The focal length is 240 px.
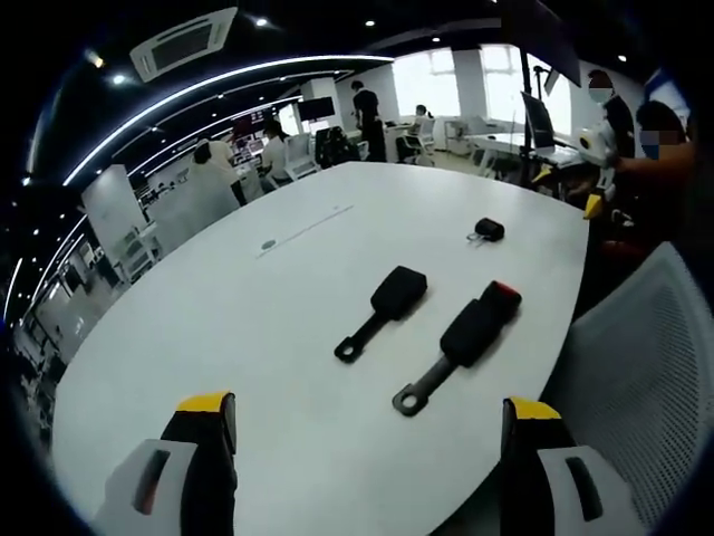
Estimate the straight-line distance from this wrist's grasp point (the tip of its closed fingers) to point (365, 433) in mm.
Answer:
123

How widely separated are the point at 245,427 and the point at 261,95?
673.8 centimetres

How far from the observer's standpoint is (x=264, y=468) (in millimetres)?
175

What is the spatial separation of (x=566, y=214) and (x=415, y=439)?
2.108 ft

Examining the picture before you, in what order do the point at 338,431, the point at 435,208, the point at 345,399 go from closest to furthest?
1. the point at 338,431
2. the point at 345,399
3. the point at 435,208

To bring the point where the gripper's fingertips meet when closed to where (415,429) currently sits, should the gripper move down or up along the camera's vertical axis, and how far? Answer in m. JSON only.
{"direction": "down", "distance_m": 0.082}

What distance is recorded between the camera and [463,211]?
1.638 feet

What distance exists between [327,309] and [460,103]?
184.97 inches

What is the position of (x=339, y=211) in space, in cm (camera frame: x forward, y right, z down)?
(59.3, -7.5, -18.9)

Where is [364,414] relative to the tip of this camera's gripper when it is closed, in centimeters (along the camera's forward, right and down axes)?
(10.1, -0.8, 7.5)

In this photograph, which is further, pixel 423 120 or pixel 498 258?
pixel 423 120

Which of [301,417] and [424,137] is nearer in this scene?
[301,417]

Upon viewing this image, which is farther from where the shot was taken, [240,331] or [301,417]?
[240,331]

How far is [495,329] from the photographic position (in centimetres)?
24.0

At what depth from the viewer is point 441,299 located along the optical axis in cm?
31.5

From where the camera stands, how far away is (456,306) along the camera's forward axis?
0.986 ft

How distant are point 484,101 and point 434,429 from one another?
4.672 meters

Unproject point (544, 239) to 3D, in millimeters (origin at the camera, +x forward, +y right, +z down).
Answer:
(380, 360, -91)

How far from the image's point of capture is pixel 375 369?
0.256 meters

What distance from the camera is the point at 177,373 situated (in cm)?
27.7

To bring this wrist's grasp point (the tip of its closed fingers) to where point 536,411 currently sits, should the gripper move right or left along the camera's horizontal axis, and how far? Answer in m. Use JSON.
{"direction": "right", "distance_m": 0.071}

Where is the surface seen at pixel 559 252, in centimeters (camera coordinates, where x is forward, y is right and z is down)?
(34.4, 36.7, -6.0)

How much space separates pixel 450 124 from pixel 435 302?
435.6 centimetres

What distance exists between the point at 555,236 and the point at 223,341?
66.3cm

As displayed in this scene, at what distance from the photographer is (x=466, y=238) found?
416mm

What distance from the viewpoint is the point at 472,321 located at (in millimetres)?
241

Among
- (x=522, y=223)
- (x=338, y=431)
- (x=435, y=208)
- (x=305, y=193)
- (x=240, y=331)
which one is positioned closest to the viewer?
(x=338, y=431)
